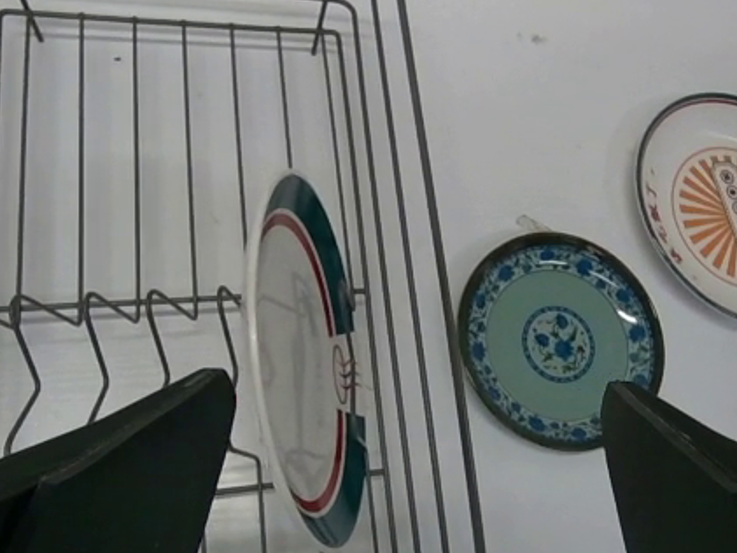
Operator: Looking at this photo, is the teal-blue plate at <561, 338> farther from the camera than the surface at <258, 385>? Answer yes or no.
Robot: Yes
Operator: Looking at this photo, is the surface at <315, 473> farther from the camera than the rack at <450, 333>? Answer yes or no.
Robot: No
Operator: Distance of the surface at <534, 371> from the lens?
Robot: 44.7 cm
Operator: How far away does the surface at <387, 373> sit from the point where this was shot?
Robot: 43.4 cm
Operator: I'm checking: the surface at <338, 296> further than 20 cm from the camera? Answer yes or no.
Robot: Yes
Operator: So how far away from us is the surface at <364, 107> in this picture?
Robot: 49.9 cm
